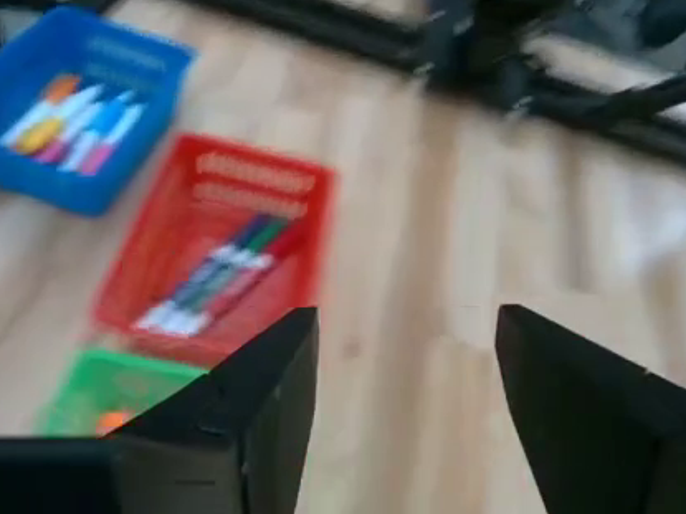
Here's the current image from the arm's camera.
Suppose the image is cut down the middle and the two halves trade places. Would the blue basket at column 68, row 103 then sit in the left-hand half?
No
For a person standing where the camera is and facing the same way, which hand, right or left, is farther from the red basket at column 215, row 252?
Right
